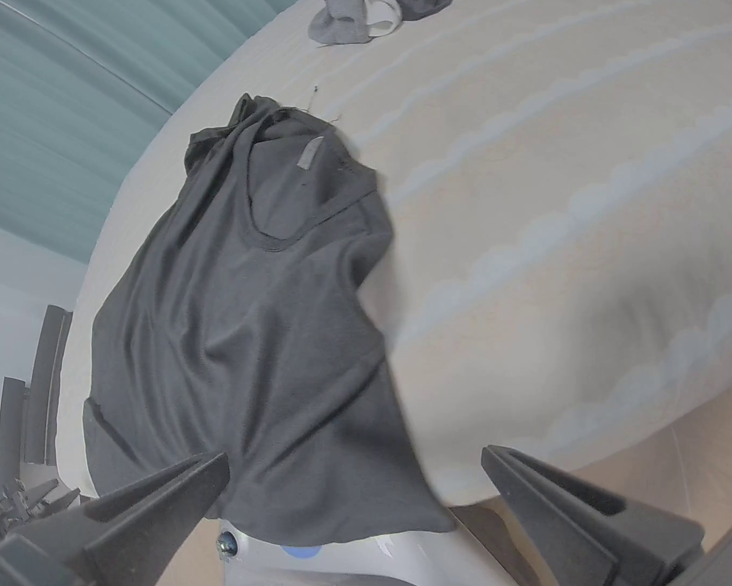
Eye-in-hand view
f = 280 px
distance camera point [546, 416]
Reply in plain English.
Close to 95 millimeters.

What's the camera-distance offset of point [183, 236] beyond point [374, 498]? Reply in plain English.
179 millimeters.

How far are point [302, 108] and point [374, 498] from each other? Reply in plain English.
Straight line: 345 millimeters.

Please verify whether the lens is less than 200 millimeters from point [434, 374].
yep

